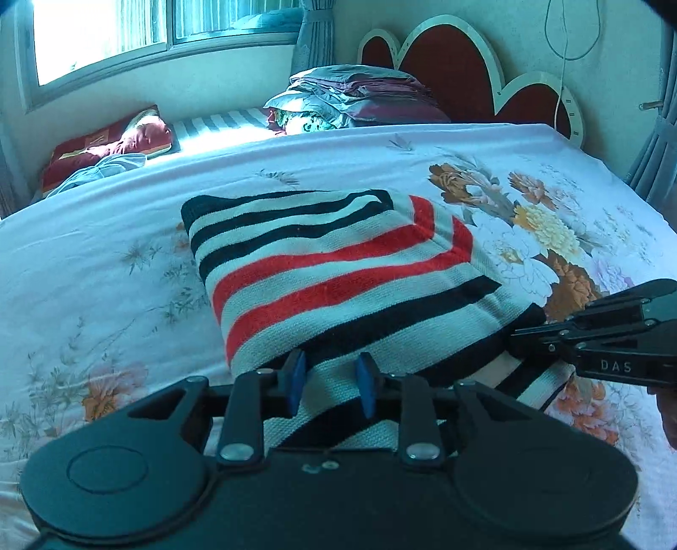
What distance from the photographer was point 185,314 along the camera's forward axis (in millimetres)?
234

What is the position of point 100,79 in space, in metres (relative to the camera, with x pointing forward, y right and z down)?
(1.032, -1.213, -1.088)

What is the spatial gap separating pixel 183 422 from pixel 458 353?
6.17 inches

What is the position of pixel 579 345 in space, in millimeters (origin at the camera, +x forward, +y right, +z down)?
(136, 141, 33)

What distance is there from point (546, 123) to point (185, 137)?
1528 mm

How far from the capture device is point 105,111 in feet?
3.778

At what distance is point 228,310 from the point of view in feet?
0.611

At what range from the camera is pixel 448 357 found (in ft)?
0.567

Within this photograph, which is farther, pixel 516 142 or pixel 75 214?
pixel 516 142

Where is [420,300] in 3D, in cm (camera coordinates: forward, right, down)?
(19.3, 5.5, 0.8)

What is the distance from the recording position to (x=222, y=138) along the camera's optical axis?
1.209 metres

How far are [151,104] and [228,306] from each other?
1.742 metres

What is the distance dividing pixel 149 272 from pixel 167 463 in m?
0.252

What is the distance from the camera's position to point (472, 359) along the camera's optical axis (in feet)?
0.585

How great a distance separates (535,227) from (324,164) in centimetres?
30.9

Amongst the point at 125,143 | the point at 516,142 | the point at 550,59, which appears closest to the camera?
the point at 516,142

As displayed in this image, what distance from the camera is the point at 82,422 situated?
15.8cm

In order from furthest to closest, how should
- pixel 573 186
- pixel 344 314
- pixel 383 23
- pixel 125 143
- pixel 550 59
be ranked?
1. pixel 383 23
2. pixel 125 143
3. pixel 550 59
4. pixel 573 186
5. pixel 344 314

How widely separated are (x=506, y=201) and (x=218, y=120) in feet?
4.891

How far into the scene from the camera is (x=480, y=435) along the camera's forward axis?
0.063m

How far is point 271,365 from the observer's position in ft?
0.514

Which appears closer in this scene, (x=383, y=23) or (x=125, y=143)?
(x=125, y=143)

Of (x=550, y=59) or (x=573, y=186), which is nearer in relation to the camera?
(x=573, y=186)
